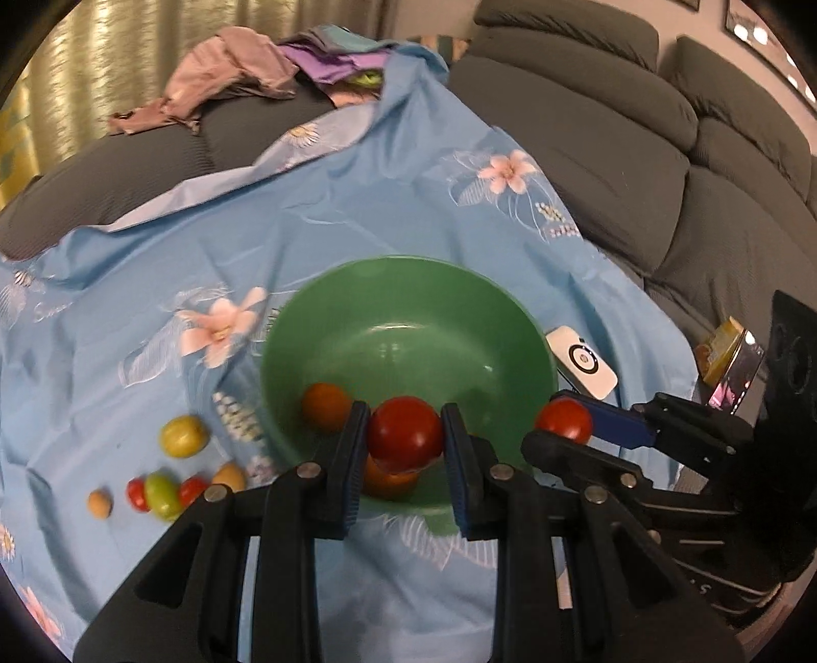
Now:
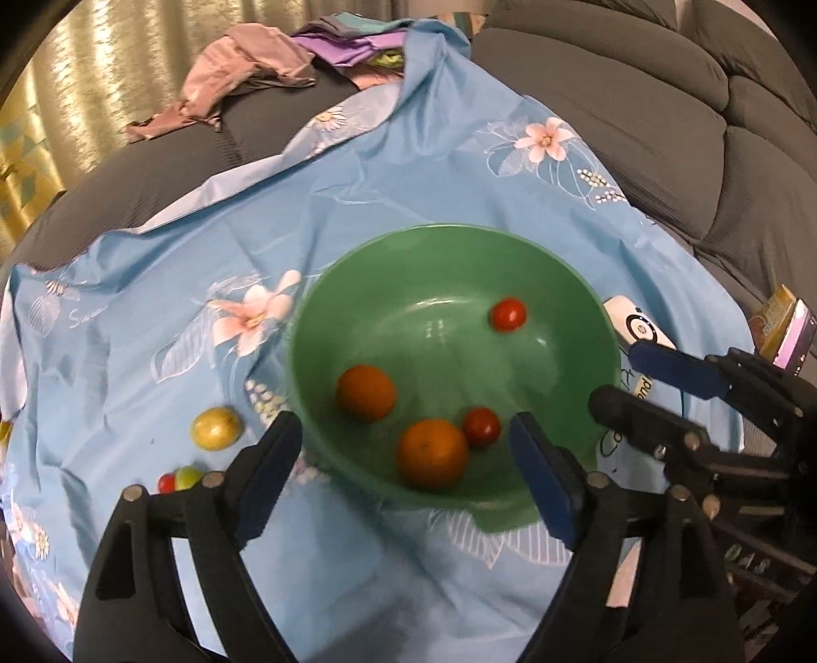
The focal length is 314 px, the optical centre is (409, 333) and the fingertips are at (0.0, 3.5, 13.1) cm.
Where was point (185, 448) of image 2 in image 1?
[151, 454]
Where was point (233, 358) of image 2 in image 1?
[201, 370]
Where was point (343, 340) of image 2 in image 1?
[307, 358]
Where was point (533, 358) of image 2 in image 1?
[479, 383]
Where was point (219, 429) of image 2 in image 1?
[188, 437]
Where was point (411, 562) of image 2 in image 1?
[370, 563]
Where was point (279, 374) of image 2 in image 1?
[245, 387]
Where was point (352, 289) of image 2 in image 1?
[317, 312]
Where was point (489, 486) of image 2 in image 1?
[438, 496]
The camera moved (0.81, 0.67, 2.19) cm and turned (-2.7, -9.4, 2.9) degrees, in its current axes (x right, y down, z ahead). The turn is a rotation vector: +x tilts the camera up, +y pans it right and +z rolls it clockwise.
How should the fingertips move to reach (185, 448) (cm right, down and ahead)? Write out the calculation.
Match in image 1: (151, 454)
Lens distortion: too large to triangulate
Depth ≈ 21.0 cm
Right of the camera ≈ -19.8 cm
Down from the camera ≈ 10.1 cm
Offset = (right, down, depth) − fingertips = (-19.8, 10.1, 21.0) − (0.0, 3.5, 13.1) = (-19.8, 6.6, 7.9) cm
Would closing now pinch that exact spot? no
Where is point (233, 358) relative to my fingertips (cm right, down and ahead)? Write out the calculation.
Match in image 1: (201, 370)
Lens distortion: too large to triangulate
Depth ≈ 22.4 cm
Right of the camera ≈ -14.3 cm
Down from the camera ≈ 2.1 cm
Offset = (right, down, depth) − fingertips = (-14.3, 2.1, 22.4) − (0.0, 3.5, 13.1) = (-14.3, -1.4, 9.3) cm
Would closing now pinch that exact spot? no
